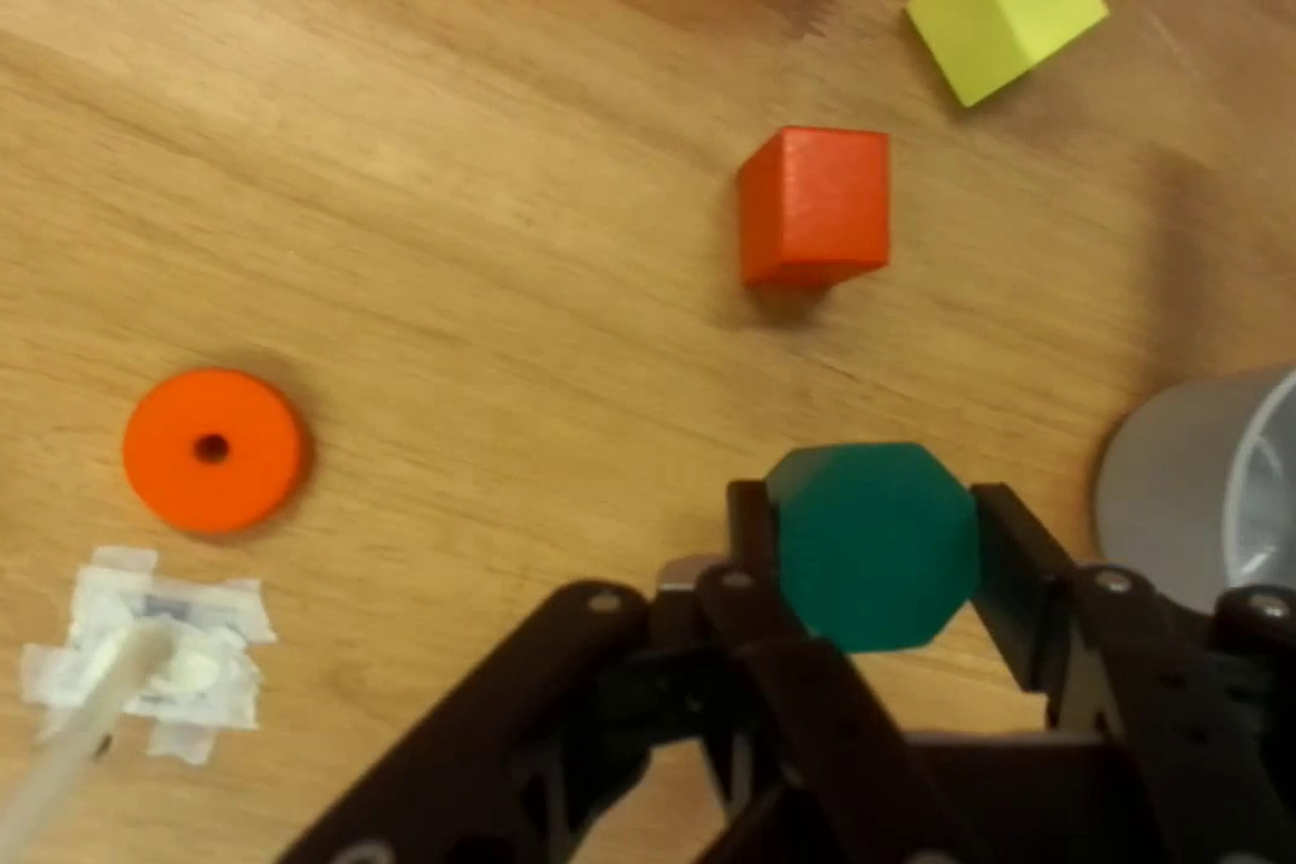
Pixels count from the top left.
Input: I'm about to grab the orange disk. How wide is it?
A. 1.4 inches
B. 5.9 inches
C. 3.7 inches
D. 2.3 inches
Output: A
Input: Which lies at the greater depth: the orange disk or the green block seen at (x=873, y=503)?
A. the green block
B. the orange disk
Output: B
Input: Tell me how far into the scene the red block seen at (x=814, y=182) sits, measured from the camera.
A. 8.1 inches
B. 4.6 inches
C. 2.6 inches
D. 14.5 inches
Output: A
